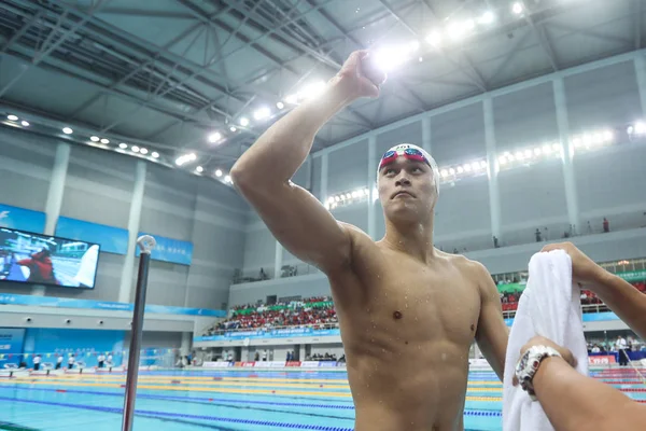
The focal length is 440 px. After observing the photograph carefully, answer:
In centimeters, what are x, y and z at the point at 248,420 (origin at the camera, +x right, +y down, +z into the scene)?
(-117, 320, 686)

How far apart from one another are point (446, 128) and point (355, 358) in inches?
998

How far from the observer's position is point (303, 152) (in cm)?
135

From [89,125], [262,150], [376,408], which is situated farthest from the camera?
[89,125]

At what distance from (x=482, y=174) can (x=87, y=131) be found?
822 inches

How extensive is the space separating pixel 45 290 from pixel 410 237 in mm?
25870

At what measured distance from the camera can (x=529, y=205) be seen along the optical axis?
864 inches

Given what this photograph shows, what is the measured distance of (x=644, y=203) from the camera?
19.4m

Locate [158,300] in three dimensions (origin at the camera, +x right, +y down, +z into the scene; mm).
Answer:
(-10445, 5377, 28000)

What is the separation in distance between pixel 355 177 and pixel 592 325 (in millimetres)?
16028

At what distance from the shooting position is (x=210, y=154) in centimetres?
2630

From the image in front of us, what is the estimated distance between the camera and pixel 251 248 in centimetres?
3394

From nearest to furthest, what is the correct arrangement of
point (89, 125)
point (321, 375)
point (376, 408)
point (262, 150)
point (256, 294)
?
point (262, 150) → point (376, 408) → point (321, 375) → point (89, 125) → point (256, 294)

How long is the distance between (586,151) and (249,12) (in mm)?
16618

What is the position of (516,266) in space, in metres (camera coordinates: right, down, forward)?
(9.00, 2.38, 20.50)

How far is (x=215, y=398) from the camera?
9.84 meters

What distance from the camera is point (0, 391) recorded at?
10.5m

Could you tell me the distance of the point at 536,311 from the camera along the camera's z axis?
4.05 feet

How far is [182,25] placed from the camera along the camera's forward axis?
59.4ft

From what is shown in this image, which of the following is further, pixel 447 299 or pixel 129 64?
pixel 129 64

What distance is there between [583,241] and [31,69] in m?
25.9

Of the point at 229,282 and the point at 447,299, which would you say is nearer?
the point at 447,299

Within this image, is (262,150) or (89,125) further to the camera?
(89,125)
